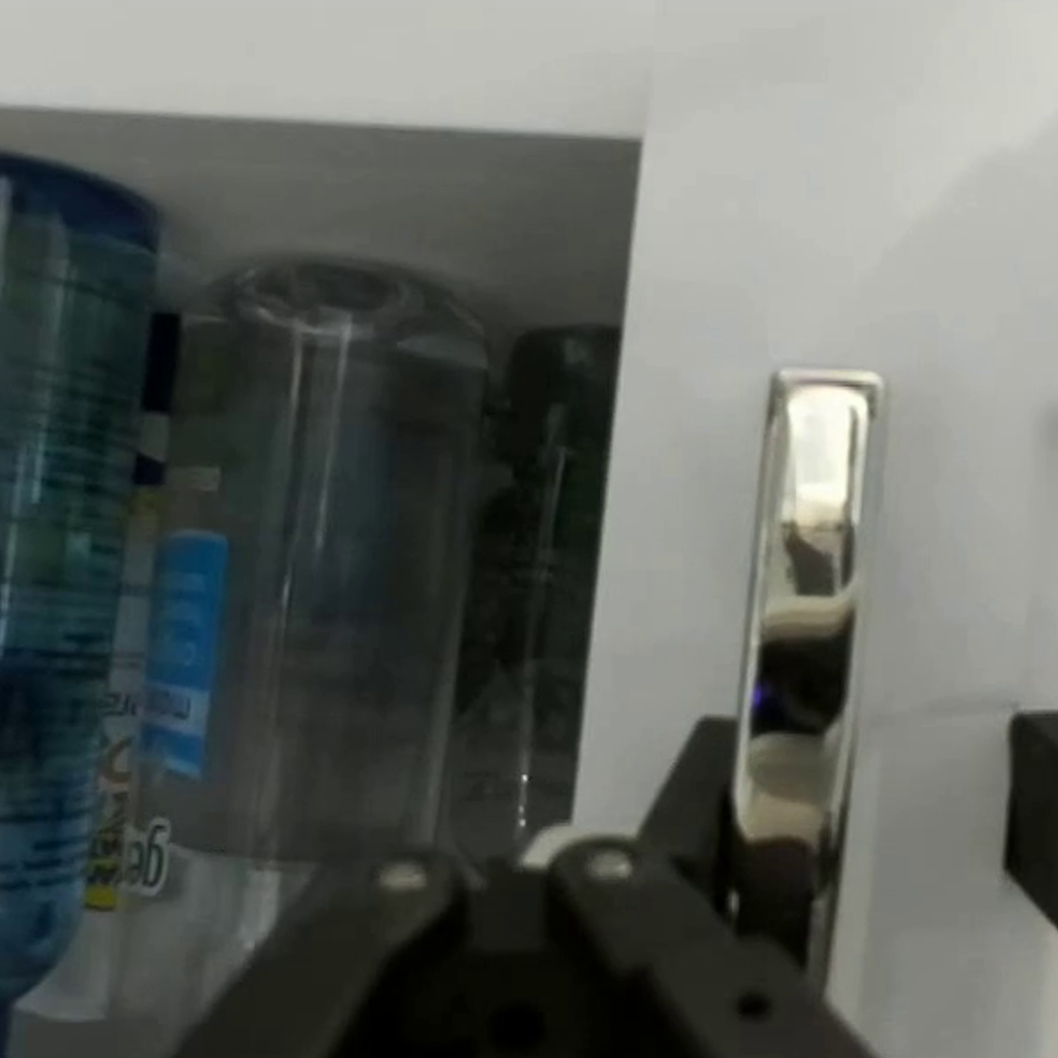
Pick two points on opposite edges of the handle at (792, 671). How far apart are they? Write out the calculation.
Real size ≈ 1.2 cm
Edges: (745, 668), (853, 677)
Apparent size = √((853 - 745)² + (677 - 668)²) = 108 px
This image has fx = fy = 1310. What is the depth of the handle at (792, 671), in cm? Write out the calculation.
Distance = focal length · real size / apparent size = 1310 · 1.2 / 108 = 14.6 cm
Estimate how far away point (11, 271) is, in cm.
23.8
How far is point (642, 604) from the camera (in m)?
0.172
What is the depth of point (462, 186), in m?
0.222
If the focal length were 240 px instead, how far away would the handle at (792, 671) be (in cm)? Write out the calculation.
Distance = focal length · real size / apparent size = 240 · 1.2 / 108 = 2.7 cm
